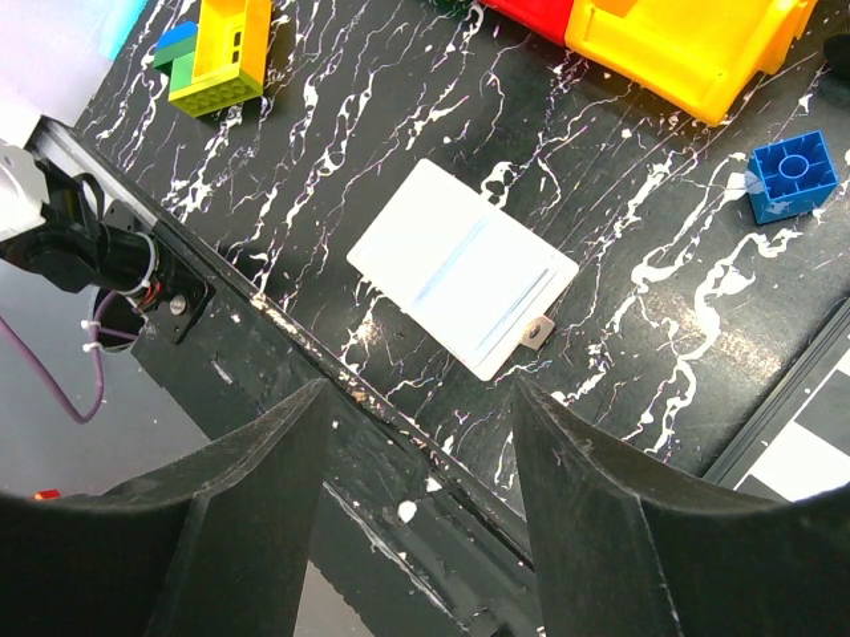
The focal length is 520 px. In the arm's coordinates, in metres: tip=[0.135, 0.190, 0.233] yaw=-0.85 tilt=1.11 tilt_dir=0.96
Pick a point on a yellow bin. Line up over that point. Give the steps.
Yellow bin: pixel (697, 33)
Going straight down, the gripper lands at: (565, 413)
Gap right in the image ~ 0.101 m
Gap up in the image ~ 0.250 m
Image right, in the arm's axes = (cos(yaw), sin(yaw)) = (cos(-0.85), sin(-0.85)) = (0.660, -0.751)
Image up, in the arm's axes = (-sin(yaw), cos(yaw)) = (0.751, 0.660)
Move = gap right * image right + gap up * image up = 0.101 * (0.660, -0.751) + 0.250 * (0.751, 0.660) = (0.254, 0.089) m
New position = tip + move = (0.135, 0.190) + (0.254, 0.089) = (0.389, 0.279) m
Length of the move = sqrt(0.254**2 + 0.089**2) = 0.269 m
Already lined up (within 0.02 m)? 0.269 >= 0.02, so no
